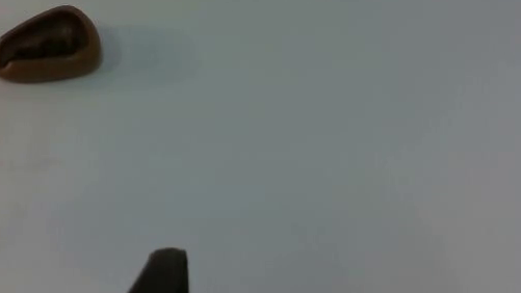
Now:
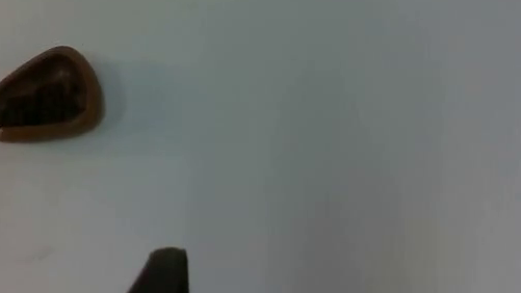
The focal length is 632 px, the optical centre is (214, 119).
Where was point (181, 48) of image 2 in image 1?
[171, 15]
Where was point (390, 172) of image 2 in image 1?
[360, 95]
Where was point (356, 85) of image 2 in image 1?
[325, 37]
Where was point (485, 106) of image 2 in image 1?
[438, 48]
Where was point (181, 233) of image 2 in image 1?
[173, 144]
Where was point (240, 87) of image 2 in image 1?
[224, 41]
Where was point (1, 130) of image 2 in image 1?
[10, 64]
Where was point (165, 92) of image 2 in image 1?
[158, 46]
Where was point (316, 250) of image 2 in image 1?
[297, 153]
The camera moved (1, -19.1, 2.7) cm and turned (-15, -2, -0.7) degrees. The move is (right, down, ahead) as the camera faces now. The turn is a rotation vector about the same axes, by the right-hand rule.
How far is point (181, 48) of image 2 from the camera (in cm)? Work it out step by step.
Same point in image 1: (171, 15)
Lens distortion: small
Without the rotation = (171, 15) rotated by (15, 2, 0.7) degrees = (193, -167)
Shift in y = -167 − 48 = -215 px
Pixels from centre = -167 − 119 = -286 px
Depth = (focal length × move down − pixels from centre × move ahead) ÷ shift = (632 × (-19.1) − (-286) × 2.7) ÷ (-215) = (-12071.2 − (-772.2)) ÷ (-215) = -11299 ÷ (-215) = 52.6 cm
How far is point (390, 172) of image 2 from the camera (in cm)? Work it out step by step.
Same point in image 1: (360, 95)
Lens distortion: small
Without the rotation = (360, 95) rotated by (15, 2, 0.7) degrees = (392, -75)
Shift in y = -75 − 172 = -247 px
Pixels from centre = -75 − 119 = -194 px
Depth = (focal length × move down − pixels from centre × move ahead) ÷ shift = (632 × (-19.1) − (-194) × 2.7) ÷ (-247) = (-12071.2 − (-523.8)) ÷ (-247) = -11547.4 ÷ (-247) = 46.8 cm
